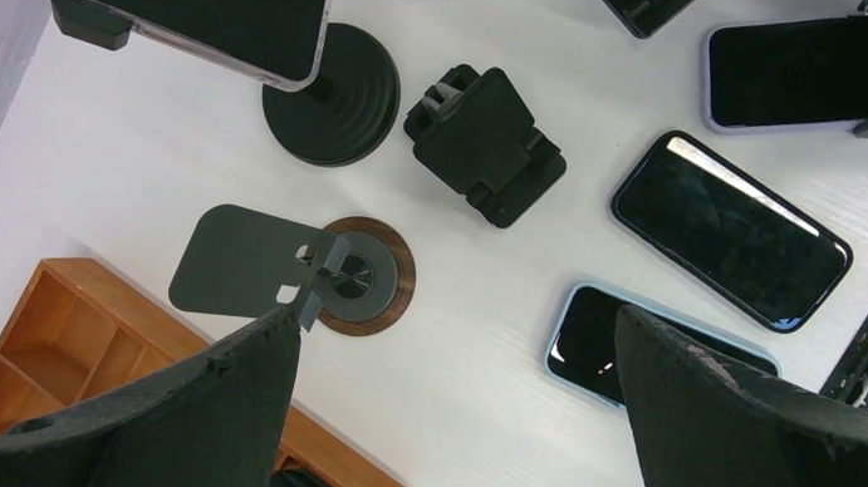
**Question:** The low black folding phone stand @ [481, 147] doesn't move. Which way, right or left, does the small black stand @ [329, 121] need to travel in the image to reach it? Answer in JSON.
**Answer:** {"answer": "right"}

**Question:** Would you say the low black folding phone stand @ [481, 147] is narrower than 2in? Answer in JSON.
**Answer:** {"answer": false}

